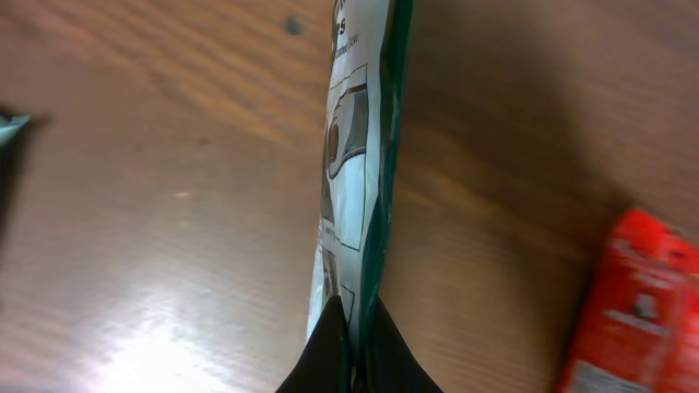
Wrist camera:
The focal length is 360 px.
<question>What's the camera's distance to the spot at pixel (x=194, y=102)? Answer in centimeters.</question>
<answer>Approximately 22.1 centimeters</answer>
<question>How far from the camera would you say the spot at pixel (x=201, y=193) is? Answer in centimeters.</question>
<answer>Approximately 21.8 centimeters</answer>
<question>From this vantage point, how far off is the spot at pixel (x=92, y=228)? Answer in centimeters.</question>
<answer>Approximately 20.8 centimeters</answer>
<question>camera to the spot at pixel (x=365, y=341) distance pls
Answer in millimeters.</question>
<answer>Approximately 70 millimeters</answer>
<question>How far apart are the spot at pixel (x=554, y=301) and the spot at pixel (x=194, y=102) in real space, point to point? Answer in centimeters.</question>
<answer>Approximately 27.8 centimeters</answer>
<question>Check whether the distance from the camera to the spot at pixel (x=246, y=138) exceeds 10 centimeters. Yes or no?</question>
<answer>Yes</answer>
